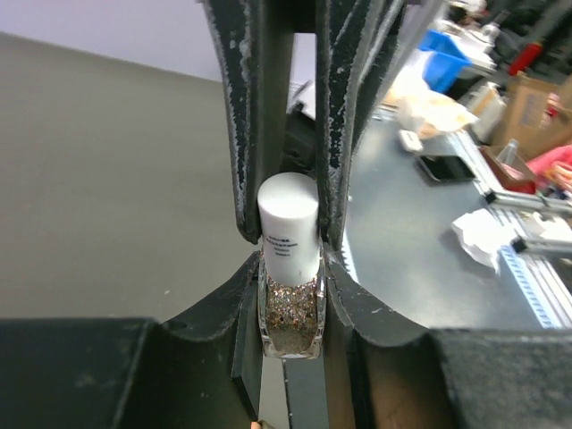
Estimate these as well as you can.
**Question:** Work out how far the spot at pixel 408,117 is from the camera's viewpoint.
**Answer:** From where the picture was taken, the spot at pixel 408,117 is about 80.5 centimeters away.

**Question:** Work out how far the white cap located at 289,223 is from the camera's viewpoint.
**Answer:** Relative to the camera, the white cap located at 289,223 sits at a depth of 8.2 centimeters.

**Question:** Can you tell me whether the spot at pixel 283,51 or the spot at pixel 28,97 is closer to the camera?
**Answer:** Between the spot at pixel 283,51 and the spot at pixel 28,97, the one closer to the camera is the spot at pixel 283,51.

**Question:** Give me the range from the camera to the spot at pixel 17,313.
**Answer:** Looking through the camera, the spot at pixel 17,313 is about 34.5 centimeters away.

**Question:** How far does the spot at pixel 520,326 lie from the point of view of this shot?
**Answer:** Along the camera's viewing axis, the spot at pixel 520,326 is 56.9 centimeters out.

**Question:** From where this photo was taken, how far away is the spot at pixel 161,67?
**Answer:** The distance between the lens and the spot at pixel 161,67 is 67.2 centimeters.

